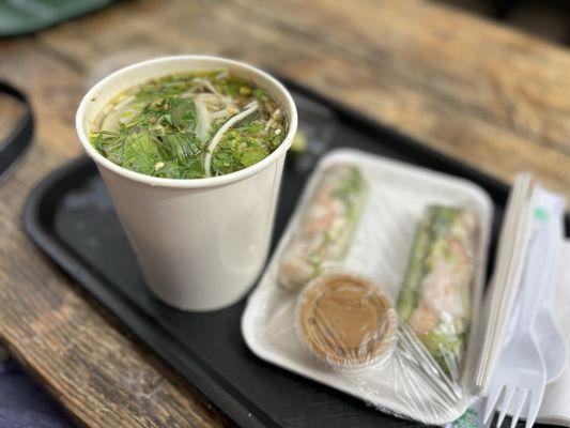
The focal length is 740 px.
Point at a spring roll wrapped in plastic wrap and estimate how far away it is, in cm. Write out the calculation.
Location: (441, 283)
Edges: (438, 364), (445, 208)
Size in the image = √((445 − 438)² + (364 − 208)²) = 156 px
Actual size ≈ 9.7 cm
Distance from the camera = focal length × actual size / size in the image = 740 × 9.7 / 156 = 46.0 cm
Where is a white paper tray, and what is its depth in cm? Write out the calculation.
Location: (368, 260)
Edges: (308, 376), (426, 170)
Size in the image = √((426 − 308)² + (376 − 170)²) = 237 px
Actual size ≈ 16.1 cm
Distance from the camera = focal length × actual size / size in the image = 740 × 16.1 / 237 = 50.3 cm
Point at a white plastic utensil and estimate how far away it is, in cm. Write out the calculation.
Location: (544, 312)
Edges: (549, 193), (551, 381)
Size in the image = √((551 − 549)² + (381 − 193)²) = 188 px
Actual size ≈ 11.8 cm
Distance from the camera = focal length × actual size / size in the image = 740 × 11.8 / 188 = 46.4 cm
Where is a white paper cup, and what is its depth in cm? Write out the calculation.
Location: (196, 212)
Edges: (153, 60), (224, 306)
Size in the image = √((224 − 153)² + (306 − 60)²) = 256 px
Actual size ≈ 14.5 cm
Distance from the camera = focal length × actual size / size in the image = 740 × 14.5 / 256 = 41.9 cm
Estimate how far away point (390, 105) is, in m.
0.631
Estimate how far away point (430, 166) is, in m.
0.566
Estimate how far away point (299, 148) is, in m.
0.567
